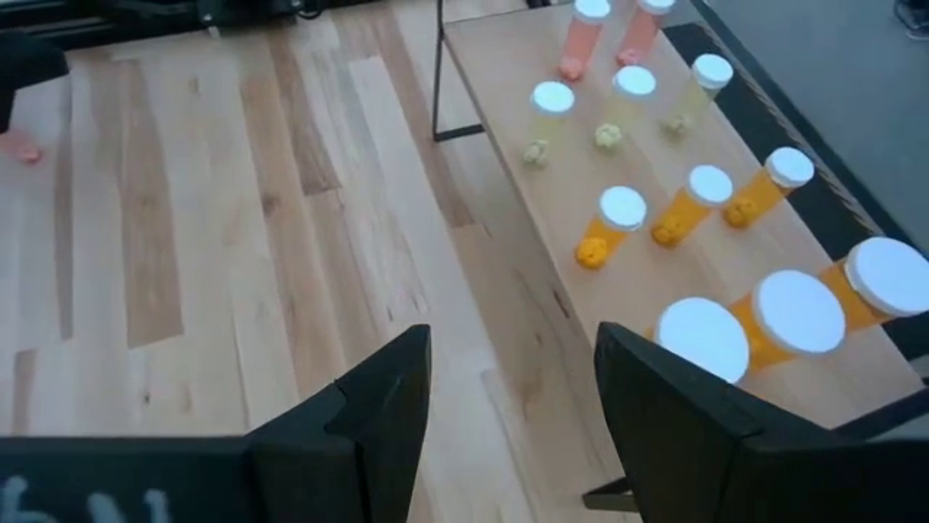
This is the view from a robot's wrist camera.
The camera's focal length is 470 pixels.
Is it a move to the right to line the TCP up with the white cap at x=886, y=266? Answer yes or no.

Yes

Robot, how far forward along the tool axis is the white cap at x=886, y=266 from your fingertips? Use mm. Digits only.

144

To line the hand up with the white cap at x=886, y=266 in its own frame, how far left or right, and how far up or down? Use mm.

219 right and 36 down

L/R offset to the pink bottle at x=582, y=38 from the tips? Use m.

0.075 right

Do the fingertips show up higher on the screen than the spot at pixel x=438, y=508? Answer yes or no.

Yes

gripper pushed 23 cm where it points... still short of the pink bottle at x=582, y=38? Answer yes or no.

Yes

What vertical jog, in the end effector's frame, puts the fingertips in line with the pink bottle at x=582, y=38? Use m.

0.091 up

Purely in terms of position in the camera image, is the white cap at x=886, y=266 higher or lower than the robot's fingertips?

Higher

